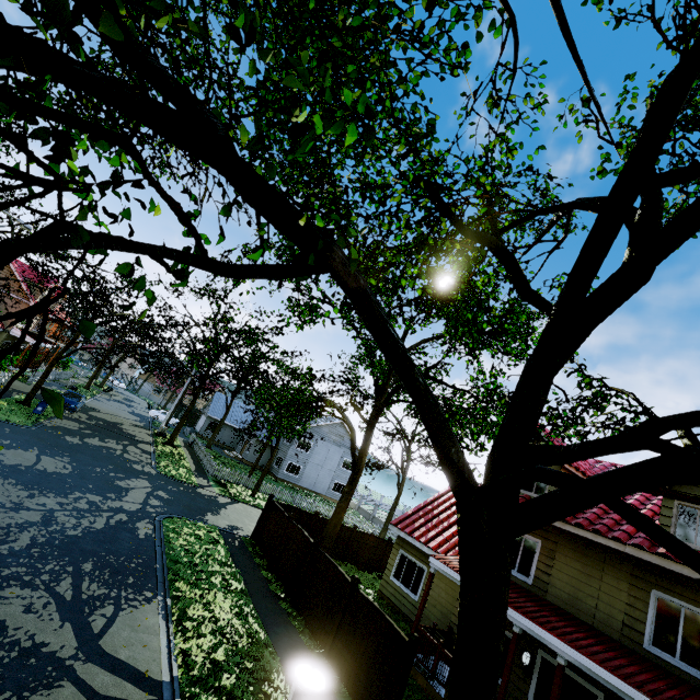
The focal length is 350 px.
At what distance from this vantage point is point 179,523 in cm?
1565

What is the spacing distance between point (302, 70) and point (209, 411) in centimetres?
5119

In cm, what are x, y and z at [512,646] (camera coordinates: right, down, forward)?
(439, 805, 950)

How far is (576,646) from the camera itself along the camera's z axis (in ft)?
27.7

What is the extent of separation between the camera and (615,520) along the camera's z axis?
1073 cm

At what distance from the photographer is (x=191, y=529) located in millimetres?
15658

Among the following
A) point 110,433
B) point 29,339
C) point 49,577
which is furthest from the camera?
point 29,339

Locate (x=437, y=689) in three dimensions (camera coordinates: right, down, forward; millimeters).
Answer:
(2593, 10064, 10390)

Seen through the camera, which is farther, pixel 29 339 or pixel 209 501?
pixel 29 339

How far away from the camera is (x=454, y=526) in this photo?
16.5 metres

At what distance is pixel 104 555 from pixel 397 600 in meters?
12.3

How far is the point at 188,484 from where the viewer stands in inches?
904

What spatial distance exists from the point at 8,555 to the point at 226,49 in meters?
24.2

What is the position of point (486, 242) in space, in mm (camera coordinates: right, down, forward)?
(2494, -1954, 6385)

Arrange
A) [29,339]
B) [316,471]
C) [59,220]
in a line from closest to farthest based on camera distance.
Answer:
1. [59,220]
2. [29,339]
3. [316,471]

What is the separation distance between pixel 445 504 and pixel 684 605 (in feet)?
34.2

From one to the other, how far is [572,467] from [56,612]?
15.3m

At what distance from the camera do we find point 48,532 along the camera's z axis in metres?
10.5

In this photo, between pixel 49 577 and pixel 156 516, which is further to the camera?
pixel 156 516

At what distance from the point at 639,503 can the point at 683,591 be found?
306cm

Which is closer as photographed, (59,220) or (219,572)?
(59,220)

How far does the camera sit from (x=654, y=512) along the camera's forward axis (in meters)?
10.9

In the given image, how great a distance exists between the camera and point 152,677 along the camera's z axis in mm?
7204
